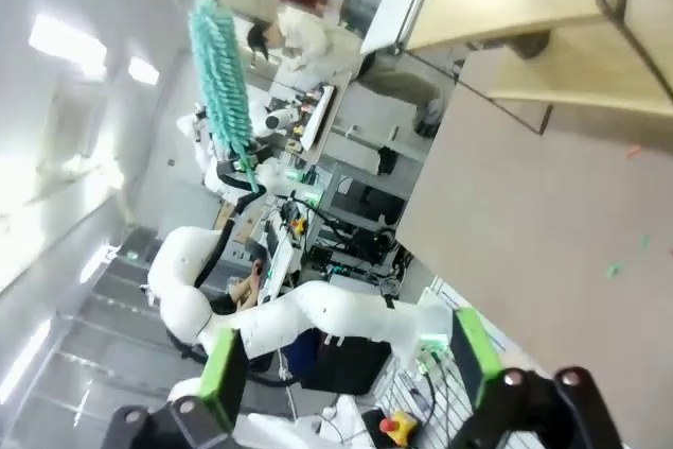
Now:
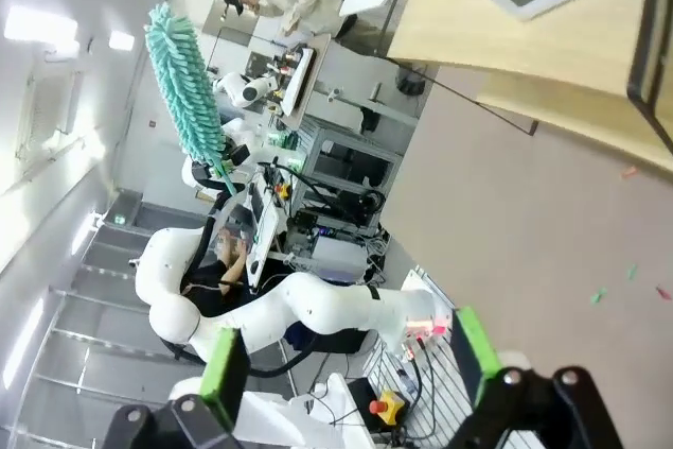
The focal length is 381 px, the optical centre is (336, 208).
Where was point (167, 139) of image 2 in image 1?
[186, 178]
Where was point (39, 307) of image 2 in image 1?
[45, 327]
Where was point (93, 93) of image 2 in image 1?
[116, 122]
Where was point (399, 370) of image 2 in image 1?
[411, 390]
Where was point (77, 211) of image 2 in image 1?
[91, 240]
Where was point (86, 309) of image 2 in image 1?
[92, 337]
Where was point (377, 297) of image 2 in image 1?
[392, 307]
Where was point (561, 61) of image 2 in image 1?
[552, 3]
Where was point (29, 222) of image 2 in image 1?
[44, 237]
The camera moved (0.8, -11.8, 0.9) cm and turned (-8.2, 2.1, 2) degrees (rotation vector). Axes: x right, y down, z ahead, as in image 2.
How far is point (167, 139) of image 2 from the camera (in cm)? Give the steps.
In image 1: (186, 178)
Lens distortion: too large to triangulate
Estimated depth ~ 543.8 cm
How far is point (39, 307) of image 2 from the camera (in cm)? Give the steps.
In image 1: (45, 327)
Lens distortion: too large to triangulate
Estimated depth ~ 271.6 cm
